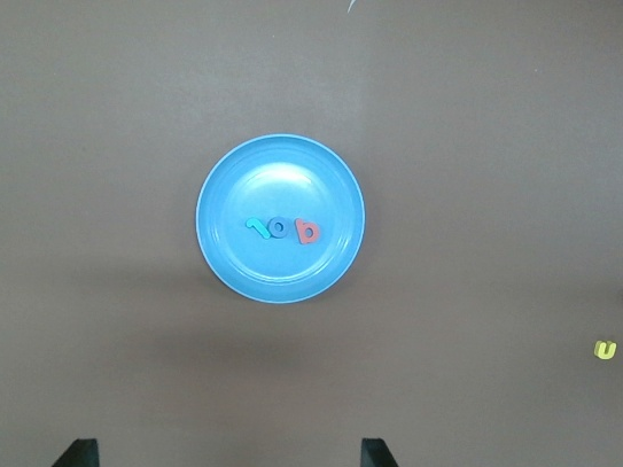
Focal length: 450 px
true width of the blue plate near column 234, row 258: 7.9 inches
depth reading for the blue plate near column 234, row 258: 21.4 inches
